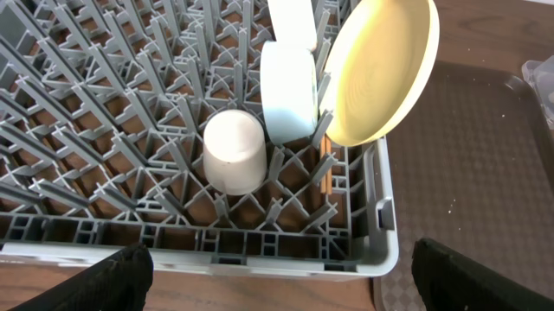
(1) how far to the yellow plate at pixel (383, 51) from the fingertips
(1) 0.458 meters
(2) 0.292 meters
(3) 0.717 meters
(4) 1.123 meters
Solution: (2)
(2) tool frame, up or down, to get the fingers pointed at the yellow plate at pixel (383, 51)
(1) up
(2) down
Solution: (1)
